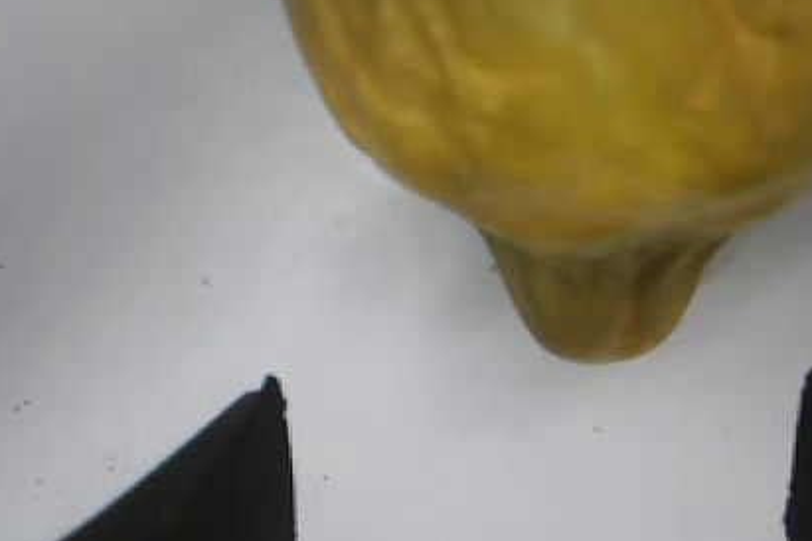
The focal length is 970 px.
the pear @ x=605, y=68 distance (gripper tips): 5.1 centimetres
